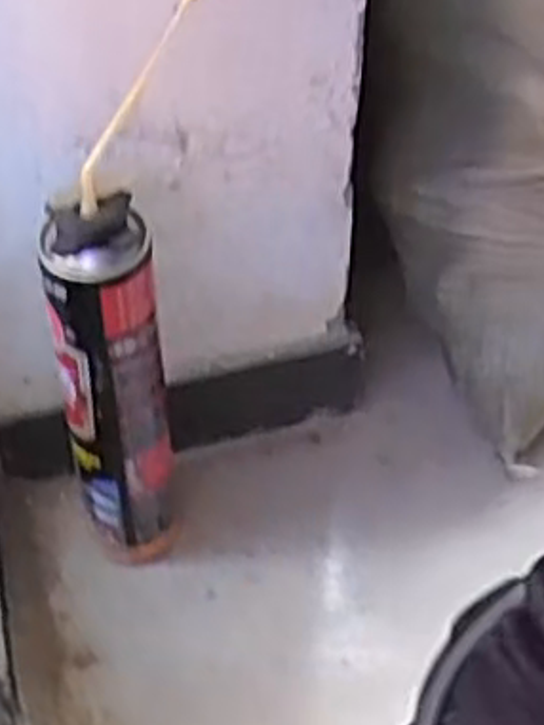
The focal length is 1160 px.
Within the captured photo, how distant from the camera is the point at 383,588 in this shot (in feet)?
2.732

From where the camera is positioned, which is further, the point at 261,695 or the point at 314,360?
the point at 314,360

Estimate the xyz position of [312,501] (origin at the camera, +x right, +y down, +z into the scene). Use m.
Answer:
(0.028, 0.100, 0.876)

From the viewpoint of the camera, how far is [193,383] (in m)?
0.851

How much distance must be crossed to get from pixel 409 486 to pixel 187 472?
0.164m

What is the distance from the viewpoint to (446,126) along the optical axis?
0.842 meters

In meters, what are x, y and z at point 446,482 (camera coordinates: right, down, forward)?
(0.126, 0.085, 0.887)

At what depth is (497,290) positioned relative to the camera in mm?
866

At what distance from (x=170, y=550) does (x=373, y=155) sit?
350 mm

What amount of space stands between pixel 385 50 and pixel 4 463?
0.414 m

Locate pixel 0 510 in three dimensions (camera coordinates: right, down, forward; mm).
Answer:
(-193, 105, 827)

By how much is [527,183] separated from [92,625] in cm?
42.9

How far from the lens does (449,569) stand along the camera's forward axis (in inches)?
33.03

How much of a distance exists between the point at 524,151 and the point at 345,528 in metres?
0.294

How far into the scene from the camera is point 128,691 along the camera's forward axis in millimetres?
784

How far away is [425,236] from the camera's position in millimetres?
896

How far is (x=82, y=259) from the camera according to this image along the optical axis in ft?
2.030

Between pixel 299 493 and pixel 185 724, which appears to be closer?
pixel 185 724

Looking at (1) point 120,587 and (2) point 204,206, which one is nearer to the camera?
(2) point 204,206

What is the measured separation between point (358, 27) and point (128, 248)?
0.648 ft

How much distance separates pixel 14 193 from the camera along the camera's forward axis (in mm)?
696
